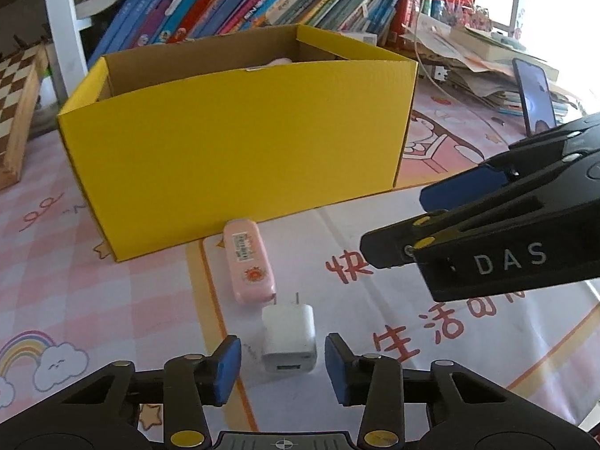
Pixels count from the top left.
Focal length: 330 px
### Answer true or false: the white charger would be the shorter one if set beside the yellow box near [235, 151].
true

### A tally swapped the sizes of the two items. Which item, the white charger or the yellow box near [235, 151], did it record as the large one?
the white charger

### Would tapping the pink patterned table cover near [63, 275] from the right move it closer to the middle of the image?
no

